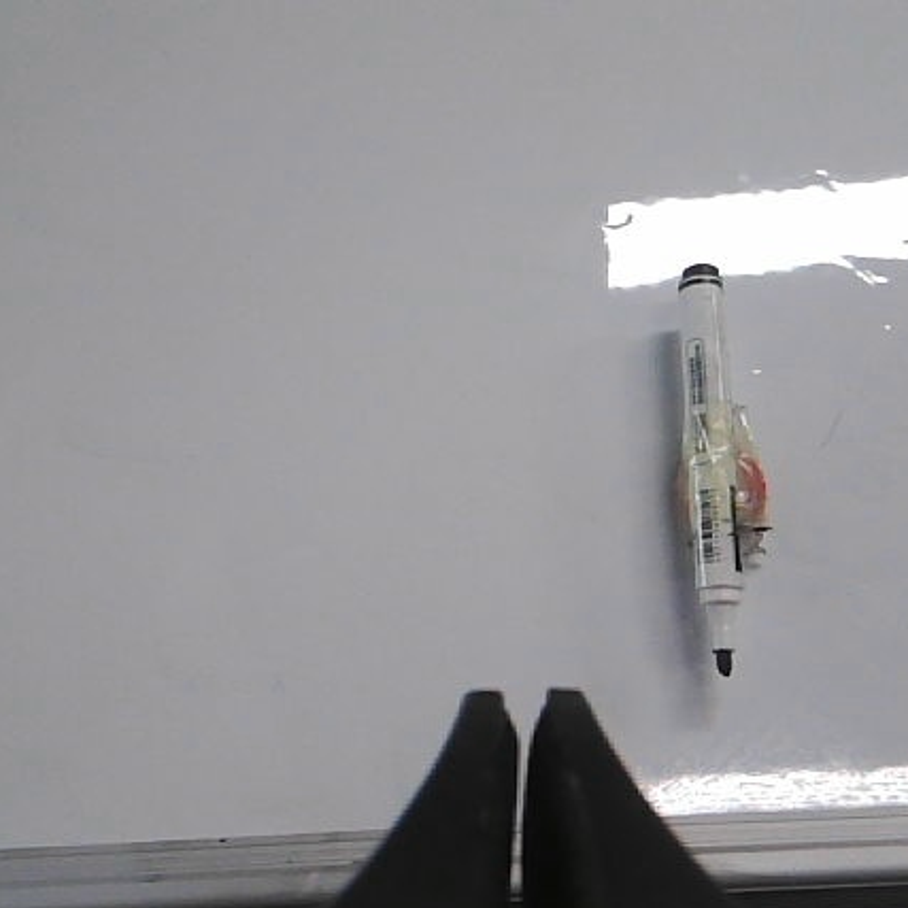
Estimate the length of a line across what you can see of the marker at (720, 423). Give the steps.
Physical size ≈ 13.1 cm
Edge pixels: (713, 266), (733, 659)
Size in the image = √((733 − 713)² + (659 − 266)²) = 394 px
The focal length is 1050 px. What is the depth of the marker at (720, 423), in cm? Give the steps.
Depth = focal length × physical size / size in the image = 1050 × 13.1 / 394 = 34.9 cm
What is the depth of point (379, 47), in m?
0.414
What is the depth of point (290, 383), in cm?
36.7
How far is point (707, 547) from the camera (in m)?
0.323
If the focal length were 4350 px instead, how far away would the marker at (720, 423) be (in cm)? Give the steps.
Depth = focal length × physical size / size in the image = 4350 × 13.1 / 394 = 144.6 cm
